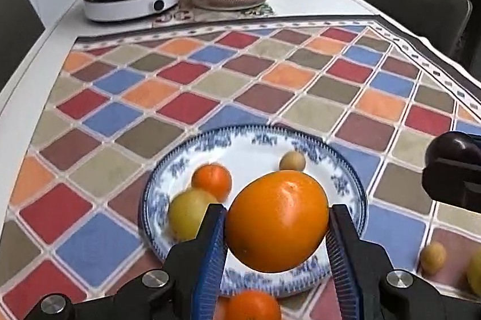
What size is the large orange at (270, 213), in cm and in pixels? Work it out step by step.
Real span: about 3.0 cm
Opposite edges: (244, 187), (311, 253)
Apparent span = sqrt((311 - 244)^2 + (253 - 187)^2) = 94 px
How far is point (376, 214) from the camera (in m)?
0.335
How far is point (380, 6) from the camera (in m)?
0.926
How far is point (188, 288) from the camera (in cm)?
7.6
